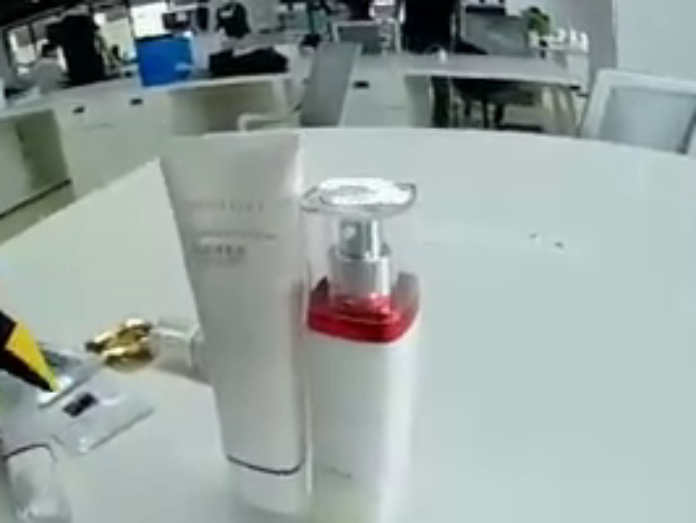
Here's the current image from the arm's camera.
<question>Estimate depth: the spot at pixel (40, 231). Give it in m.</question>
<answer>Around 0.713 m.</answer>
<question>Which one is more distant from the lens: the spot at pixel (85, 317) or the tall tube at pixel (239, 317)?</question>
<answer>The spot at pixel (85, 317), it's more distant.</answer>
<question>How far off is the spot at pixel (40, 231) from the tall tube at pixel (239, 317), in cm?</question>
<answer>The distance is about 63.4 cm.</answer>
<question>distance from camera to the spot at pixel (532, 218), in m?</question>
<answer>Roughly 0.650 m.</answer>
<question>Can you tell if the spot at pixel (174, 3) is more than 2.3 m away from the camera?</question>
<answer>yes</answer>
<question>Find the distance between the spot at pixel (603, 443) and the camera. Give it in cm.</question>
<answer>Close to 30.8 cm.</answer>
